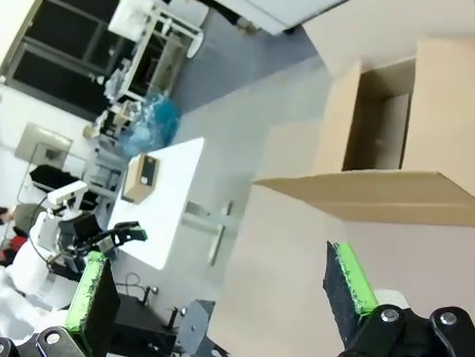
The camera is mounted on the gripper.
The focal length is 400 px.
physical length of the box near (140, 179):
0.25 metres
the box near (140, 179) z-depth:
1.97 metres
